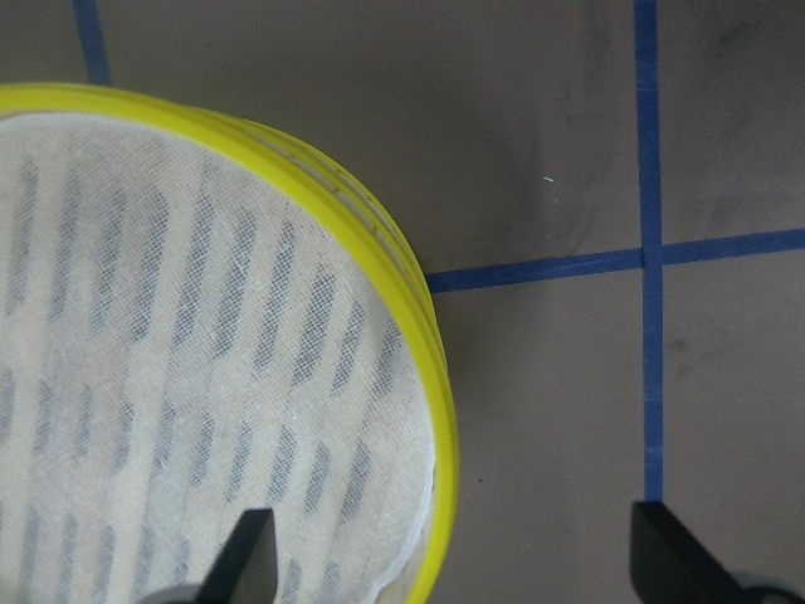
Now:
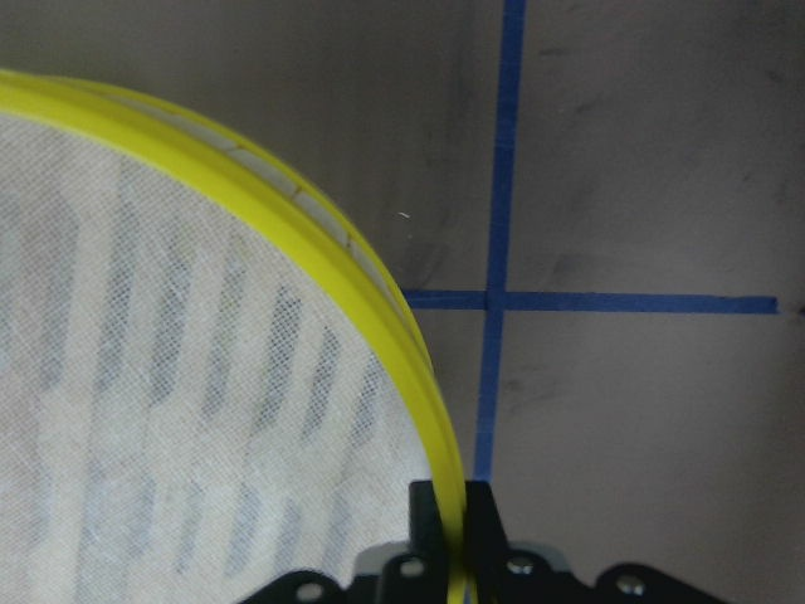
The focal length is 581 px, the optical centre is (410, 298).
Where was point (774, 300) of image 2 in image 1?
out of view
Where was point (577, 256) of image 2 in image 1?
[737, 196]
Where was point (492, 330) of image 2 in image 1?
[652, 288]
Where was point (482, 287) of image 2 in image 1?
[637, 244]
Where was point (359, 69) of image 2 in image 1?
[487, 33]
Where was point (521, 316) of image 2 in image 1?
[681, 269]
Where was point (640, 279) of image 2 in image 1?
out of view
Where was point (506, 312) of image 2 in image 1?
[664, 267]
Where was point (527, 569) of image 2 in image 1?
on the gripper
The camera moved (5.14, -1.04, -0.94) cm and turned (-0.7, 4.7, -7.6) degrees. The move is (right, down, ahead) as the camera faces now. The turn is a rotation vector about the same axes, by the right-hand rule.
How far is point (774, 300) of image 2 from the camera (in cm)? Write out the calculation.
Same point in image 1: out of view, so can't triangulate
Estimated depth ≈ 30.7 cm
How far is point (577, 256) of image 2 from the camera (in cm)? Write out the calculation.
Same point in image 1: (737, 196)
Lens distortion: small
Corrected for the turn = (737, 196) rotated by (0.7, -4.7, 7.6) degrees = (688, 232)
Parallax in x = 688 - 577 = 111 px
Pixels from centre = 688 - 410 = 278 px
Depth = (focal length · move right - pixels from centre · move ahead) / parallax = (581 · 5.14 - 278 · (-0.94)) / 111 = (2986.34 - (-261.32)) / 111 = 3247.66 / 111 = 29.3 cm
